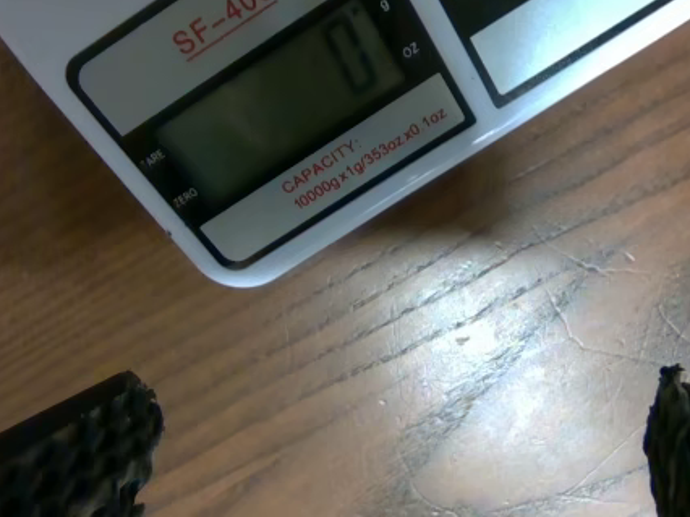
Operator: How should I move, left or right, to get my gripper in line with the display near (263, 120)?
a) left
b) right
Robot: a)
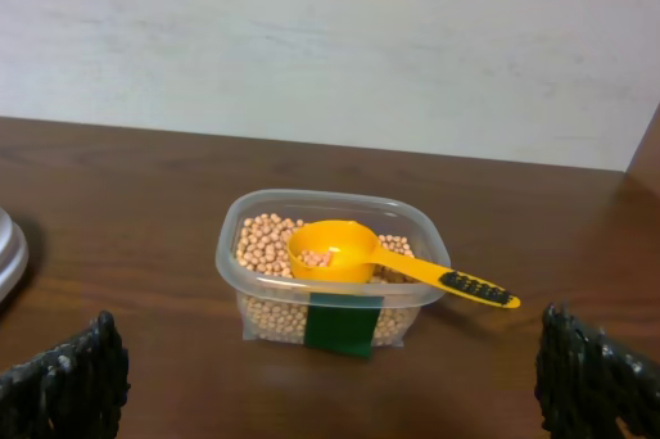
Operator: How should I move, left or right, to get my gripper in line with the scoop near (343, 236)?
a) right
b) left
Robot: a)
